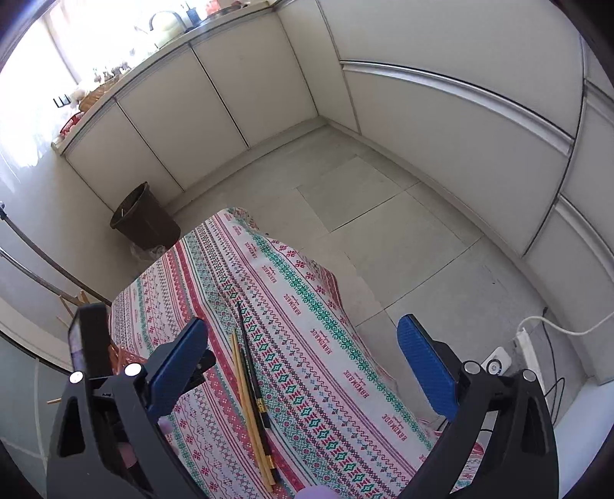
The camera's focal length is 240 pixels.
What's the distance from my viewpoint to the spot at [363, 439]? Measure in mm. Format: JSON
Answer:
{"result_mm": 195}
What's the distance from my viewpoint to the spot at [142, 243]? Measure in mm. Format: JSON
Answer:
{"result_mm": 887}
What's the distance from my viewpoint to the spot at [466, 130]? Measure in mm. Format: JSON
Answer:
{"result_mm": 364}
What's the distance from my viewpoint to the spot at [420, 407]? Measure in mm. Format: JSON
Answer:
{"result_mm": 376}
